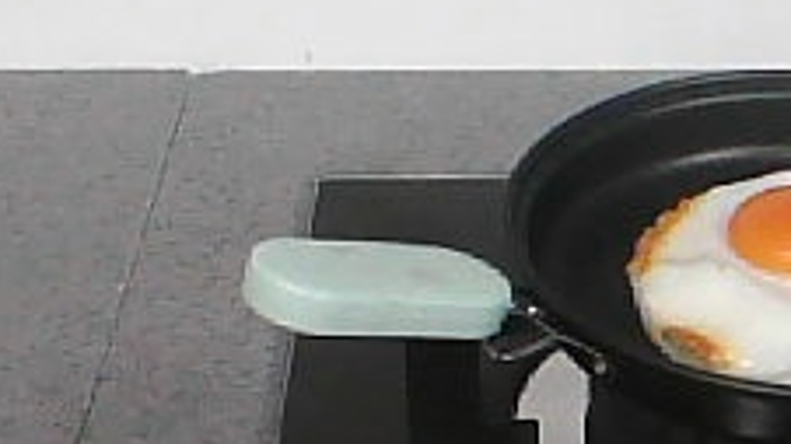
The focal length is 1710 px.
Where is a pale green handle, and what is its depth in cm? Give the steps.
Location: (365, 288)
Endpoints: (246, 284), (508, 295)
Size in the image = sqrt((508 - 246)^2 + (295 - 284)^2) = 262 px
Physical size: about 6.1 cm
Distance = focal length * physical size / size in the image = 1710 * 6.1 / 262 = 39.8 cm
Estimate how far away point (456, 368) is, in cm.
46.1
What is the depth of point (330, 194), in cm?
63.2
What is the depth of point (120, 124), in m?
0.679
